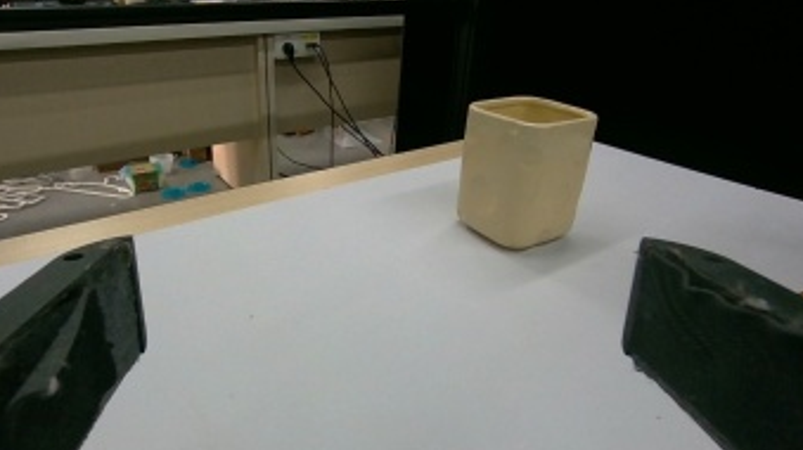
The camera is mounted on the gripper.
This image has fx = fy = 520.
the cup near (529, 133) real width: 3.8 inches
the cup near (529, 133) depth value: 15.1 inches
